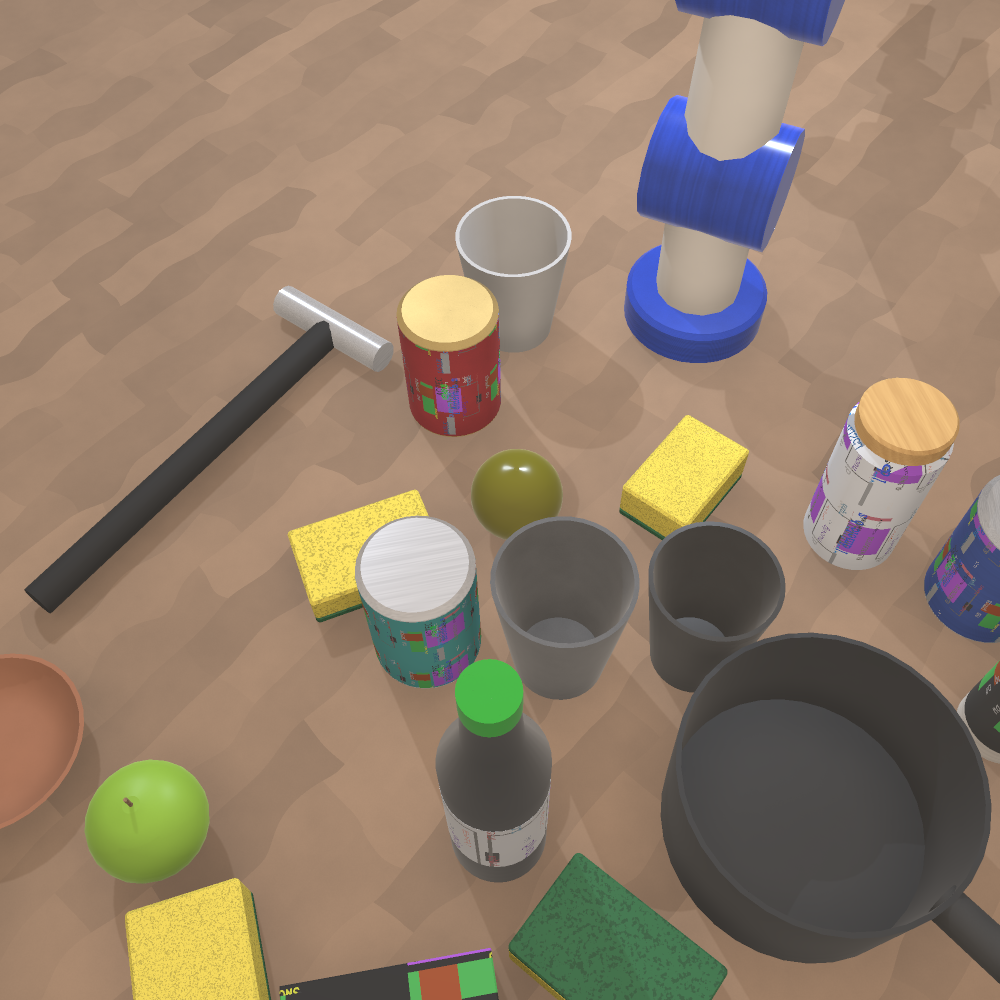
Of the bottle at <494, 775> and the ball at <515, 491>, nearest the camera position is the bottle.
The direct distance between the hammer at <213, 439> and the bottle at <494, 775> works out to forty-one centimetres.
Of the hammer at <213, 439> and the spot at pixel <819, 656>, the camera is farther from the hammer at <213, 439>.
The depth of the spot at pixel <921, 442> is sixty-two centimetres.
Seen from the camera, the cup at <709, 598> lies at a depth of sixty-nine centimetres.
